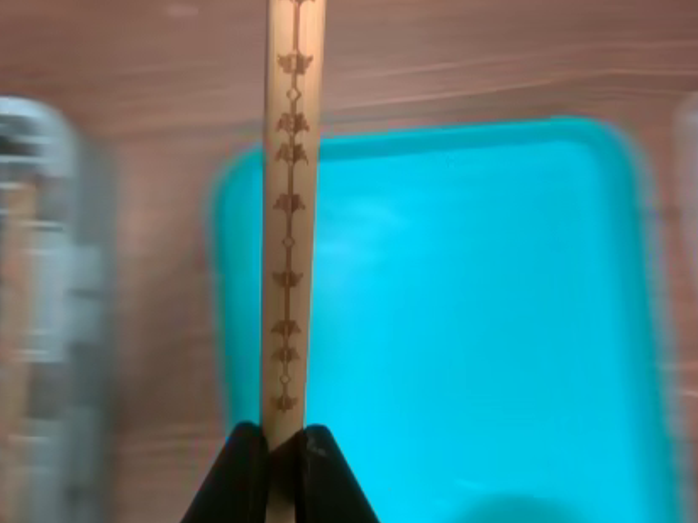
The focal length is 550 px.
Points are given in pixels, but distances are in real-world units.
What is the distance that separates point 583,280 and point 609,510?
169mm

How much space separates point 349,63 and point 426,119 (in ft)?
0.227

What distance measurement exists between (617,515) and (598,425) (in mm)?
67

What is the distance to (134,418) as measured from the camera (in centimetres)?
36.7

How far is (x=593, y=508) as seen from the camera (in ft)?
1.387

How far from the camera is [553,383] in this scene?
16.54 inches

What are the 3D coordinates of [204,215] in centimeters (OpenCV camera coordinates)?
(-10.3, -3.2, 38.0)

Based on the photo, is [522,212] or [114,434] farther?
[522,212]

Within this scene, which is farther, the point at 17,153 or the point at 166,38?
the point at 166,38

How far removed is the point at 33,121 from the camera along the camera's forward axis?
26.7 cm

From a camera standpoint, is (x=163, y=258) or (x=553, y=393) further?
(x=553, y=393)

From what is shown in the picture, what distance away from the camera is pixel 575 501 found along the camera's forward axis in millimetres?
420

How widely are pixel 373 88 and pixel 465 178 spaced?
93 millimetres

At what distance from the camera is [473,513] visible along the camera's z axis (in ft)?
1.334

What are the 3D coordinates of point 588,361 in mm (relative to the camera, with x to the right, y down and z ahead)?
(173, 73, 425)

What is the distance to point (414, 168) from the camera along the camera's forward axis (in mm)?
405

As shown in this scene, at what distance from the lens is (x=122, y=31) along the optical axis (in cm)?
37.4

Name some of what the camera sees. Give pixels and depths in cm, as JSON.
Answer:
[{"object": "teal tray", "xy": [466, 288], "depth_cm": 41.0}]
